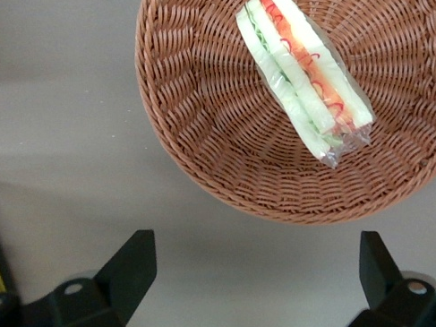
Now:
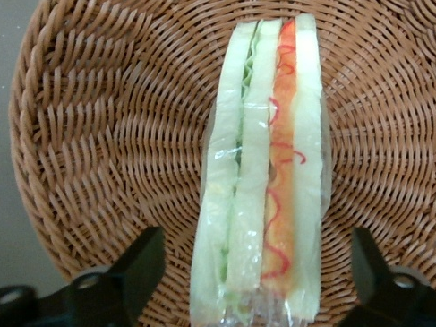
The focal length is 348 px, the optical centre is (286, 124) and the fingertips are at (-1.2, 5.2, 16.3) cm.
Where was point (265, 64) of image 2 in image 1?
[265, 24]
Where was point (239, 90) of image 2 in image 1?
[263, 48]
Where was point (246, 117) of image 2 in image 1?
[276, 57]
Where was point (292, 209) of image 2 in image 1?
[327, 80]
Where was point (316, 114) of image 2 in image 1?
[309, 29]
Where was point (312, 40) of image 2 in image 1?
out of view
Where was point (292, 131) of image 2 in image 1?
[303, 46]
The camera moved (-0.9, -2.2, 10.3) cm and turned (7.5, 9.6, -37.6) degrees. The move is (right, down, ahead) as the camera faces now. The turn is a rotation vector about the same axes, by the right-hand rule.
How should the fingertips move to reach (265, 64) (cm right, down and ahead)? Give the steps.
Match in image 1: (265, 24)
Lens distortion: small
With the camera's turn undone = (265, 24) rotated by (-7.5, -9.6, 37.6) degrees = (261, 58)
Parallax in y = 58 − 64 = -6 px, too small to triangulate
Depth by eye ≈ 16.4 cm
Right of the camera = (x − centre x) × depth ÷ focal length = (265 − 286) × 16.4 ÷ 348 = -1.0 cm
Down from the camera = (y − centre y) × depth ÷ focal length = (64 − 124) × 16.4 ÷ 348 = -2.8 cm
Offset = (right, down, depth) − fingertips = (-1.0, -2.8, 16.4) − (-1.2, 5.2, 16.3) = (0.2, -8.0, 0.1) cm
Would closing now pinch that exact spot? no
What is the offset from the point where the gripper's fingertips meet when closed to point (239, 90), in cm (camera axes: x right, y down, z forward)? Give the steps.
Match in image 1: (263, 48)
Lens distortion: small
With the camera's turn undone = (263, 48) rotated by (-7.5, -9.6, 37.6) degrees = (245, 74)
Parallax in y = 74 − 90 = -16 px
Pixels from centre = 74 − 124 = -50 px
Depth = (focal length × move down − pixels from centre × move ahead) ÷ parallax = (348 × (-2.2) − (-50) × 10.3) ÷ (-16) = (-765.6 − (-515)) ÷ (-16) = -250.6 ÷ (-16) = 15.7 cm
Right of the camera = (x − centre x) × depth ÷ focal length = (239 − 286) × 15.7 ÷ 348 = -2.1 cm
Down from the camera = (y − centre y) × depth ÷ focal length = (90 − 124) × 15.7 ÷ 348 = -1.5 cm
Offset = (right, down, depth) − fingertips = (-2.1, -1.5, 15.7) − (-1.2, 5.2, 16.3) = (-0.9, -6.7, -0.6) cm
Would closing now pinch that exact spot? no
